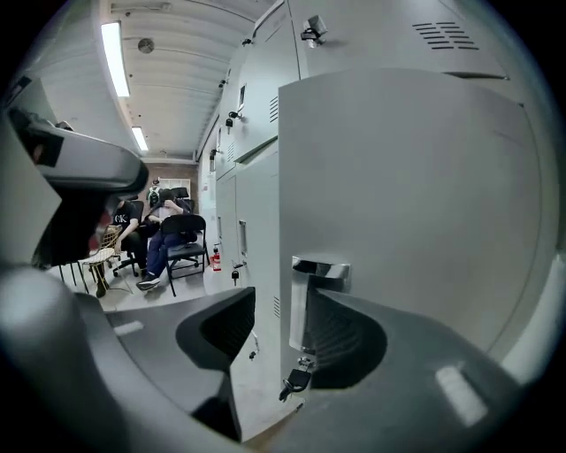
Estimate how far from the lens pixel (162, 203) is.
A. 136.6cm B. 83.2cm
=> A. 136.6cm
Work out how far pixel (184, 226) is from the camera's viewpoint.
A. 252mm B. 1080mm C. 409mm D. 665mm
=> B. 1080mm
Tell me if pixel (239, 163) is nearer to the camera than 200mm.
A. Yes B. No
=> B. No
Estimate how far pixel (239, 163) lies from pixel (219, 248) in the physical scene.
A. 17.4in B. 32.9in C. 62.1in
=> A. 17.4in
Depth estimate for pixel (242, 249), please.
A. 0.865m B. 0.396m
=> B. 0.396m
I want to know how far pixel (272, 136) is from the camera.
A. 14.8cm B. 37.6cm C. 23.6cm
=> C. 23.6cm
